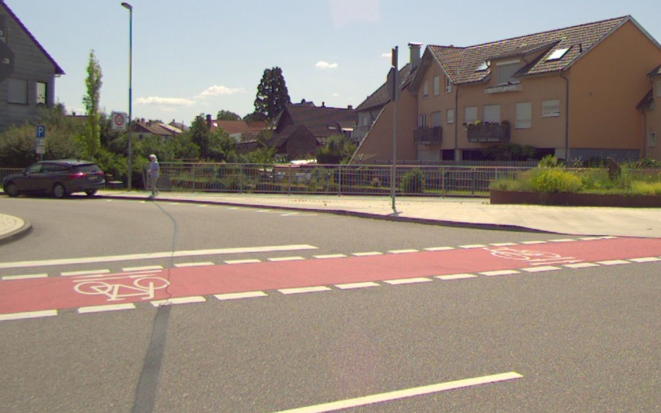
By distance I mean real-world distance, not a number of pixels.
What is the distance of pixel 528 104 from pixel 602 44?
218 inches

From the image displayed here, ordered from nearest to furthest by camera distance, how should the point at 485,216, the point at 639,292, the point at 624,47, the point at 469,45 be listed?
1. the point at 639,292
2. the point at 485,216
3. the point at 624,47
4. the point at 469,45

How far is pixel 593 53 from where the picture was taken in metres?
39.0

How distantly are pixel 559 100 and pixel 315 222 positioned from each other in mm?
29121

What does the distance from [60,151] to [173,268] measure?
99.9ft

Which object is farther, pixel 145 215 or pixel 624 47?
pixel 624 47

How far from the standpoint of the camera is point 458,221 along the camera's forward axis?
14562 millimetres

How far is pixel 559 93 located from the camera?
3919 cm

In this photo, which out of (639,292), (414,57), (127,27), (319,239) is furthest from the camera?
(414,57)

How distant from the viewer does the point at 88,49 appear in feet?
115

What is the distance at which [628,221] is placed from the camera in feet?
46.1

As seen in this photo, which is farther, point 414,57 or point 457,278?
point 414,57

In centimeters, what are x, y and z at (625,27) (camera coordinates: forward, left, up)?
(3932, -1790, 1039)

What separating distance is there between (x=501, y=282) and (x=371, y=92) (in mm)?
57513

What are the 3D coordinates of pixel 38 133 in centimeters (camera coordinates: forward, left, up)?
(3352, 1389, 339)

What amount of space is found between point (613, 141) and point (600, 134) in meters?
1.06

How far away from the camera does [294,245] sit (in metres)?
10.9

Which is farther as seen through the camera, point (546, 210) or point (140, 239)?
point (546, 210)

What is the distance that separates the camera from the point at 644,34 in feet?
130

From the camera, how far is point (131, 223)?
14.5 meters

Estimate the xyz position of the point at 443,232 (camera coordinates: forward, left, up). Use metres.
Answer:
(12.68, -2.13, -0.47)

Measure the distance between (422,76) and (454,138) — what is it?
888 cm

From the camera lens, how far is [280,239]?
11650 millimetres
